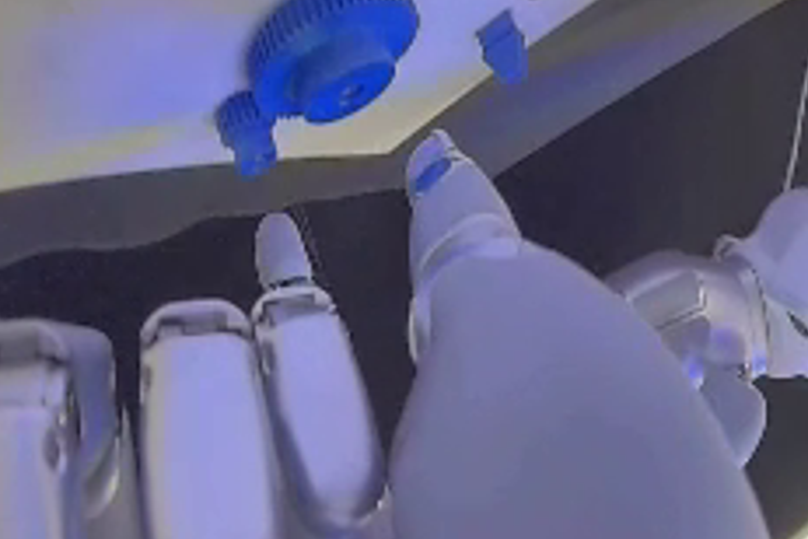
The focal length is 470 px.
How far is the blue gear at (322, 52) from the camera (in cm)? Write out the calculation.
Real span ≈ 5.7 cm
Edge pixels: (253, 87), (415, 6)
Apparent span = √((415 - 253)² + (87 - 6)²) = 181 px
Depth = focal length · real span / apparent span = 470 · 5.7 / 181 = 14.8 cm
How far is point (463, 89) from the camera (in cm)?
28.8
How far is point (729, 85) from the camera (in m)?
0.556
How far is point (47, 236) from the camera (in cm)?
16.4
